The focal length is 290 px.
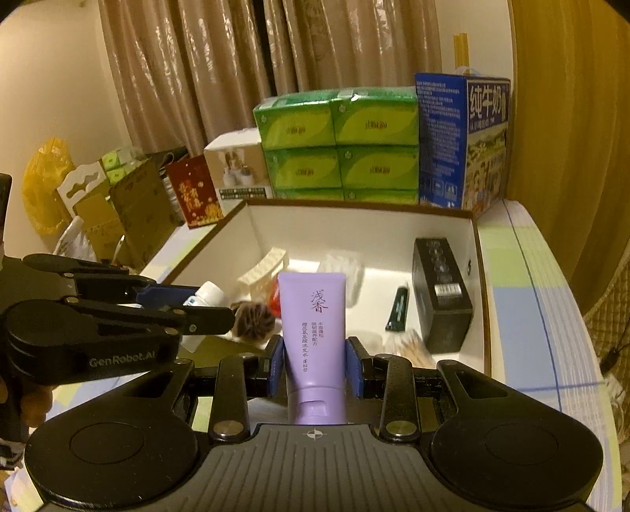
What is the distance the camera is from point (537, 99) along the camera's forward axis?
390 mm

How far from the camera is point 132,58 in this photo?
3.793 feet

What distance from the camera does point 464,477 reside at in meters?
0.04

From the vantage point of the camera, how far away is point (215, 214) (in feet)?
2.04

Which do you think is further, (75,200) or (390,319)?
(75,200)

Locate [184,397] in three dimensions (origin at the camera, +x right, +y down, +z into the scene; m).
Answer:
(-0.036, 0.035, 0.071)

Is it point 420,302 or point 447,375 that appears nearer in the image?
point 447,375

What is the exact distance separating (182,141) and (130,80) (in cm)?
60.6

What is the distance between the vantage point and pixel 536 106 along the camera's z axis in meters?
0.40

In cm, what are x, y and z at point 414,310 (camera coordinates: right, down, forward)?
(13.4, 5.0, 37.3)

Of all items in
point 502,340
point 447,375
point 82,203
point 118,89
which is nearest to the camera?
point 447,375

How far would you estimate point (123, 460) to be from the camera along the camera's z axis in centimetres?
4.0

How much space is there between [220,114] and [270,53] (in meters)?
0.41

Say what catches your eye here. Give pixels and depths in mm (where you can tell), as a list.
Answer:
- purple tube (313, 327): 123 mm
- bottle (207, 295)

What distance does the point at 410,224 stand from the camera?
0.37m

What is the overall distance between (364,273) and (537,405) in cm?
39.2

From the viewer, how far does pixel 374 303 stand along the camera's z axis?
39.8cm

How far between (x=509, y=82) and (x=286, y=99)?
0.44 m
